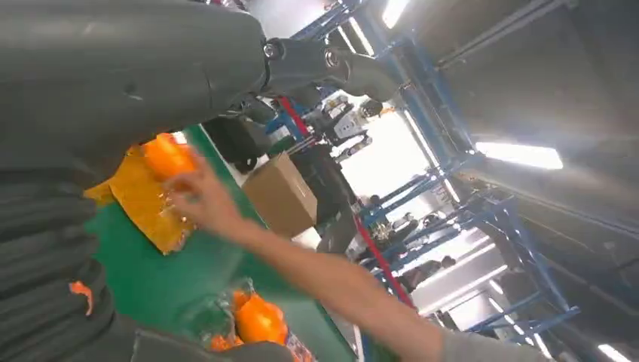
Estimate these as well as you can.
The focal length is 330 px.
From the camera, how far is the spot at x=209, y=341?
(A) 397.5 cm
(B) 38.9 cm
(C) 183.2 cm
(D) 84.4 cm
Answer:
B
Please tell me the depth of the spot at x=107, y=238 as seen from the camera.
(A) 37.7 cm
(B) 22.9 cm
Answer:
A
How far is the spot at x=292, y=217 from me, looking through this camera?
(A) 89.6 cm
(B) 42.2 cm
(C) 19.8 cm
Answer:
A
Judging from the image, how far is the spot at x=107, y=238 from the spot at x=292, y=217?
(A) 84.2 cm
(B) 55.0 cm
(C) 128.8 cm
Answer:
B
